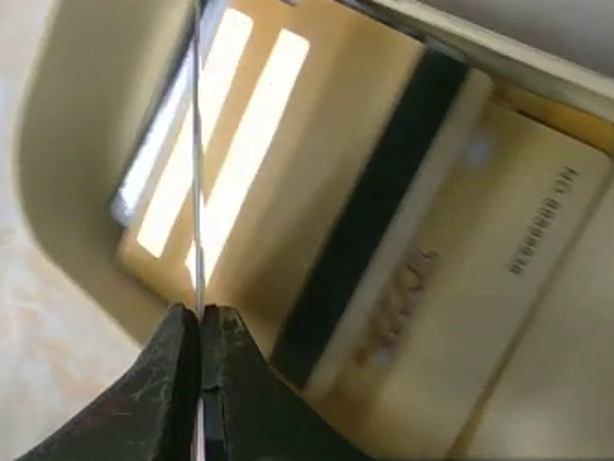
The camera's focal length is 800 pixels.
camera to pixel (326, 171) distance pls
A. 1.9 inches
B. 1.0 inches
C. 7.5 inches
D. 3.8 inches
C. 7.5 inches
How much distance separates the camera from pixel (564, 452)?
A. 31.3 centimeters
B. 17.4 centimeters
B. 17.4 centimeters
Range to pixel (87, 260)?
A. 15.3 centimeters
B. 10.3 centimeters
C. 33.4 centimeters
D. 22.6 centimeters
D. 22.6 centimeters
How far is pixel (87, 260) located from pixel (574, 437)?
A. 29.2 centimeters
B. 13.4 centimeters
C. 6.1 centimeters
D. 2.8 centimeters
B. 13.4 centimeters
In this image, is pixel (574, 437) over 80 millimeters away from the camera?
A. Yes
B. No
A. Yes
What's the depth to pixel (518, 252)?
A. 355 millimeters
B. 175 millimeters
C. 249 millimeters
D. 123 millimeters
B. 175 millimeters
